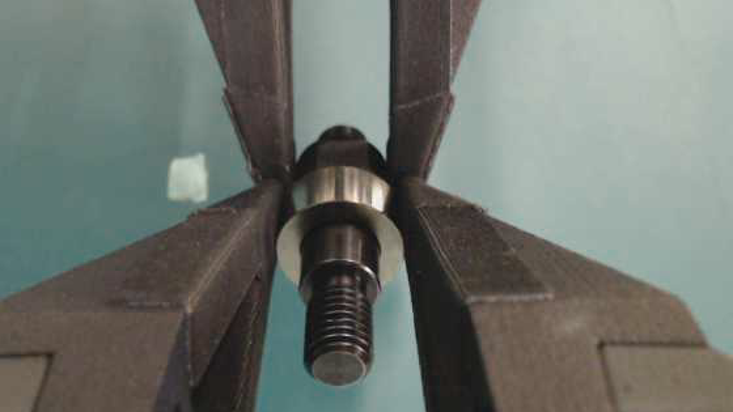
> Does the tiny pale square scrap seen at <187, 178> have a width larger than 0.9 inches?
No
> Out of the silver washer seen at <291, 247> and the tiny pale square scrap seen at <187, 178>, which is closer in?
The silver washer
